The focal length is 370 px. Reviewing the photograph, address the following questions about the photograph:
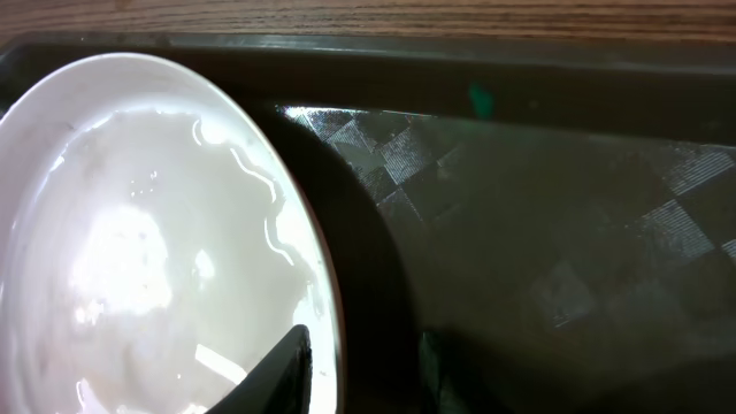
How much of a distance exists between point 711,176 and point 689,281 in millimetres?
23

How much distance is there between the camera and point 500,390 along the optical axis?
0.302ft

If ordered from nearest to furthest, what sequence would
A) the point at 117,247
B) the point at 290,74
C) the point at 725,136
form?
the point at 725,136, the point at 290,74, the point at 117,247

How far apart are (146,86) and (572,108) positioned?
128 millimetres

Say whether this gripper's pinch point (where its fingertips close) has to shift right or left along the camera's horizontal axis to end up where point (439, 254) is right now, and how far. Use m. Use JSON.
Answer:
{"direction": "right", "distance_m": 0.020}

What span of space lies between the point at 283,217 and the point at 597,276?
0.08 m

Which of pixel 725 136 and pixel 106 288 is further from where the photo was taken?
pixel 106 288

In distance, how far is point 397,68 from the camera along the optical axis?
9.3 centimetres

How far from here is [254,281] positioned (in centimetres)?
11.5

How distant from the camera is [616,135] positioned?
3.33 inches

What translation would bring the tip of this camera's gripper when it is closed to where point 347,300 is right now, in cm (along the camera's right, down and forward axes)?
(-0.5, -0.7, 1.4)

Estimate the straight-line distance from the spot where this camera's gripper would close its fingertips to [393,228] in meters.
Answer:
0.03

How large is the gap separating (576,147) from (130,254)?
14.8 cm

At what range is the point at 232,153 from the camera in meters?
0.12

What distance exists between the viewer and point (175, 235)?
0.13 meters

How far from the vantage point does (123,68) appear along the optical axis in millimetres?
120

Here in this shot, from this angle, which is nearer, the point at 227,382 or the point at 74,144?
the point at 227,382

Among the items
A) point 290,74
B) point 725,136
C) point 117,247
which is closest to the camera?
point 725,136

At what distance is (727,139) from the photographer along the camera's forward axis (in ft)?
0.26

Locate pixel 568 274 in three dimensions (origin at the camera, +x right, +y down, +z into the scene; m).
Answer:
(0.048, 0.016, 0.088)

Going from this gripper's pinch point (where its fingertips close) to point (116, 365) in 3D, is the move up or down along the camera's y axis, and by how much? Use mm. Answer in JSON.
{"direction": "down", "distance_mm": 24}

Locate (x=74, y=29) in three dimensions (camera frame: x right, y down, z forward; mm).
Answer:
(-132, -80, 167)

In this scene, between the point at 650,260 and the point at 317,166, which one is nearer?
the point at 650,260

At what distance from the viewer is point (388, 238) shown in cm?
10.5

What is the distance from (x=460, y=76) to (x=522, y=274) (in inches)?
1.98

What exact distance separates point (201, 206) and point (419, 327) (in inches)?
3.12

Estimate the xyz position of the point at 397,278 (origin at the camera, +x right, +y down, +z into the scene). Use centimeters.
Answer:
(0.9, 2.0, 10.3)
